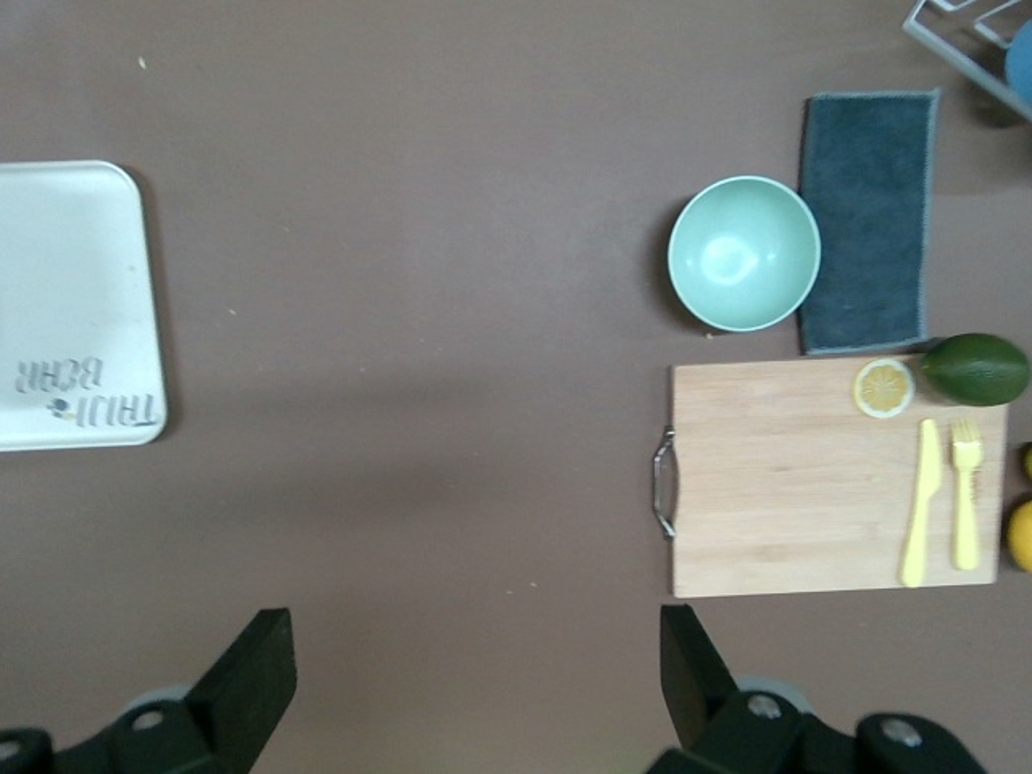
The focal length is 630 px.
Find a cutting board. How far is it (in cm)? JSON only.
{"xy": [794, 482], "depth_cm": 61.5}
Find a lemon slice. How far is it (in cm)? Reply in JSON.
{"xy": [882, 386], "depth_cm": 59.9}
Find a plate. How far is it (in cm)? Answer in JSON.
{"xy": [81, 353], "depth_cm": 59.4}
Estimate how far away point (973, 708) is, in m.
0.659
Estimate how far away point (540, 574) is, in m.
0.635
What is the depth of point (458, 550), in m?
0.630
